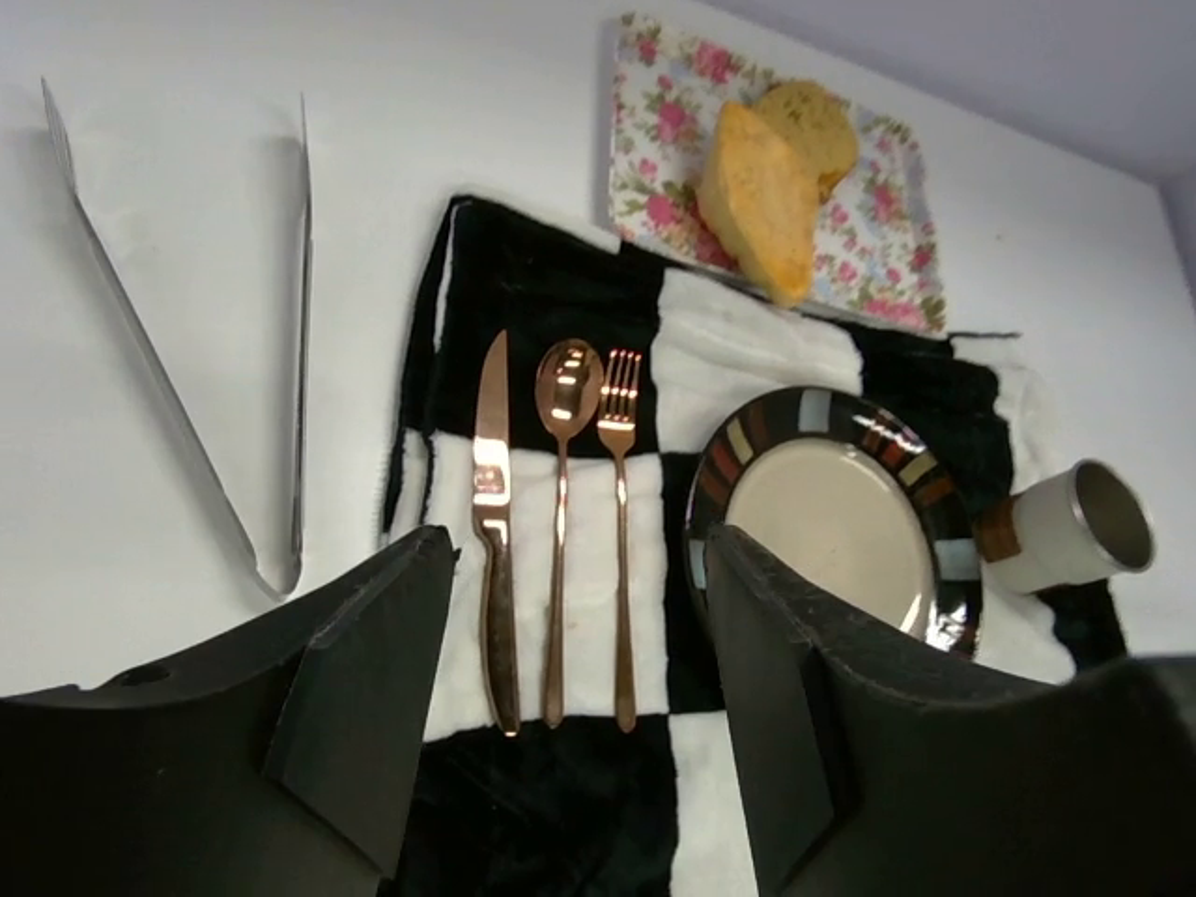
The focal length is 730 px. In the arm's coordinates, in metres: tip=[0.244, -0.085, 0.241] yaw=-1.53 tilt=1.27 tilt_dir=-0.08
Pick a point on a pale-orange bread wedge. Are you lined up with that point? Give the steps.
Pale-orange bread wedge: pixel (757, 191)
Going straight down, the gripper lands at: (414, 650)
Gap right in the picture ~ 0.193 m
Gap up in the picture ~ 0.299 m
Picture right, in the arm's axes = (cos(yaw), sin(yaw)) = (cos(-1.53), sin(-1.53)) = (0.041, -0.999)
Picture up, in the arm's axes = (-sin(yaw), cos(yaw)) = (0.999, 0.041)
Move = gap right * picture right + gap up * picture up = 0.193 * (0.041, -0.999) + 0.299 * (0.999, 0.041) = (0.307, -0.181) m
Target = tip + move = (0.244, -0.085) + (0.307, -0.181) = (0.551, -0.266) m
Length of the move = sqrt(0.307**2 + (-0.181)**2) = 0.356 m
Lined up (within 0.02 m)? 0.356 >= 0.02, so no
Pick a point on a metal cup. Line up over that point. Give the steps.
Metal cup: pixel (1077, 527)
Going straight down, the gripper lands at: (414, 650)
Gap right in the picture ~ 0.386 m
Gap up in the picture ~ 0.078 m
Picture right, in the arm's axes = (cos(yaw), sin(yaw)) = (cos(-1.53), sin(-1.53)) = (0.041, -0.999)
Picture up, in the arm's axes = (-sin(yaw), cos(yaw)) = (0.999, 0.041)
Move = gap right * picture right + gap up * picture up = 0.386 * (0.041, -0.999) + 0.078 * (0.999, 0.041) = (0.094, -0.382) m
Target = tip + move = (0.244, -0.085) + (0.094, -0.382) = (0.338, -0.467) m
Length of the move = sqrt(0.094**2 + (-0.382)**2) = 0.393 m
Lined up to begin with (within 0.02 m)? 0.393 >= 0.02, so no
